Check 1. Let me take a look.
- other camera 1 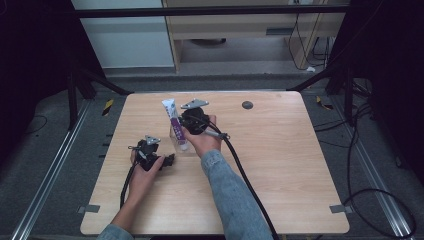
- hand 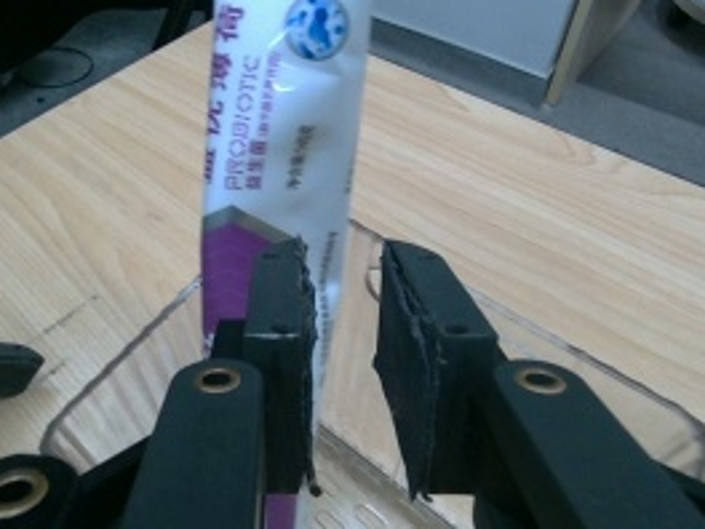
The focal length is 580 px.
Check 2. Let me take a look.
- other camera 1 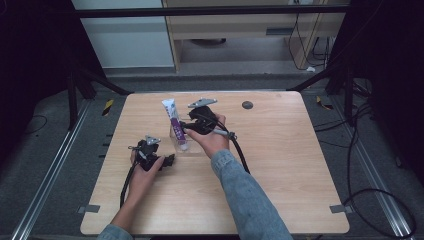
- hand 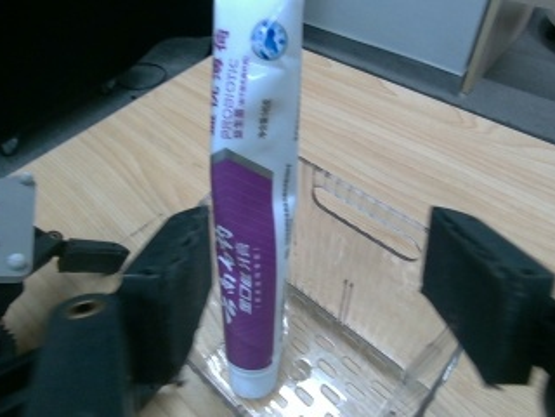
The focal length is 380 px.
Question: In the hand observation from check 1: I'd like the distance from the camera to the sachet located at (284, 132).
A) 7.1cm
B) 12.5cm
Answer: B)

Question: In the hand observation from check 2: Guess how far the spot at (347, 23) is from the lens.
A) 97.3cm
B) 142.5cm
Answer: B)

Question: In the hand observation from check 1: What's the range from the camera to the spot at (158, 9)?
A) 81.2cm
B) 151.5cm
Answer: B)

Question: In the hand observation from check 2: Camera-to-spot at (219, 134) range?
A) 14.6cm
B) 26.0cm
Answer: A)

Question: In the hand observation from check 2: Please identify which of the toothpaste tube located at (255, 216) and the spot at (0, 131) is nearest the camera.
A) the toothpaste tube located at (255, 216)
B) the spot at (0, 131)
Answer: A)

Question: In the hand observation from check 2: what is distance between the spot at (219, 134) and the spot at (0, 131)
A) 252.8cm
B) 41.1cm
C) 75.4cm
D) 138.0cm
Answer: D)

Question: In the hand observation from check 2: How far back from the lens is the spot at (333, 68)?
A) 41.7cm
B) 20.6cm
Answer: A)

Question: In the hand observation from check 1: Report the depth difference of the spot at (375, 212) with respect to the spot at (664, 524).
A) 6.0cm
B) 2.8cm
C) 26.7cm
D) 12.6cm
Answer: C)

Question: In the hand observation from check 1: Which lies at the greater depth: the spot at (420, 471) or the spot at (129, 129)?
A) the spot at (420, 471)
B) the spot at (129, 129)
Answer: B)

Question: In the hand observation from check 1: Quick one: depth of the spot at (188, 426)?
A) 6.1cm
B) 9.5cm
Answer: A)

